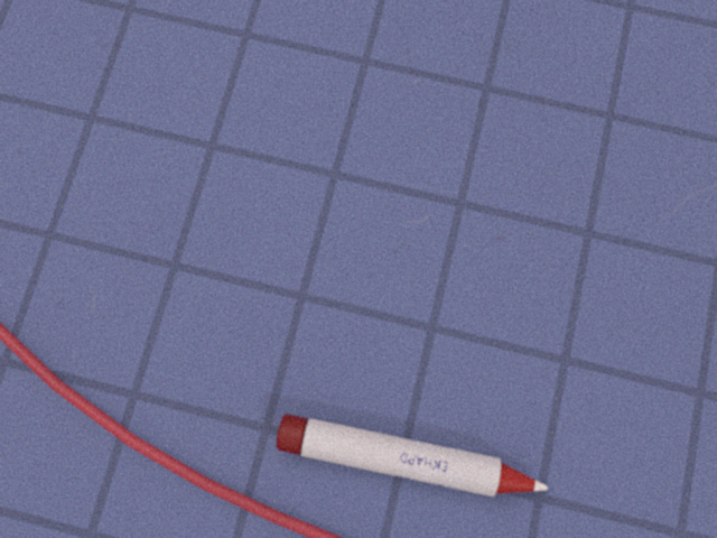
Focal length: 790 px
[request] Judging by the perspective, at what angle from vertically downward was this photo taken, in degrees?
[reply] 14 deg
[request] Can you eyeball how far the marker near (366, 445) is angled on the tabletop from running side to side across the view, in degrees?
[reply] 12 deg
